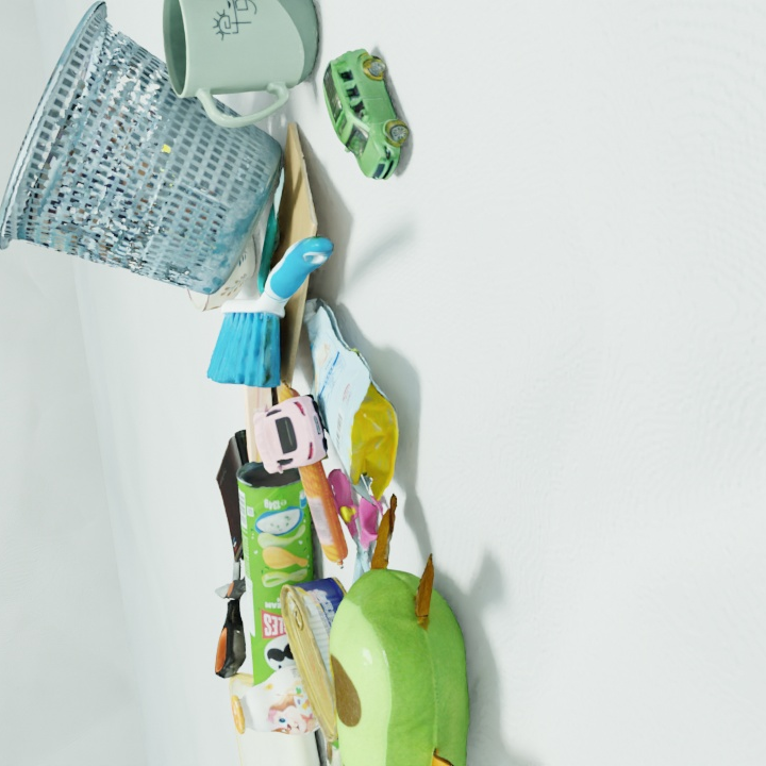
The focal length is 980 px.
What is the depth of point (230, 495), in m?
1.16
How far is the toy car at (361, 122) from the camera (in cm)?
64.4
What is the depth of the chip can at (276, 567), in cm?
95.3
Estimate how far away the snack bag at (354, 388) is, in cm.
75.5
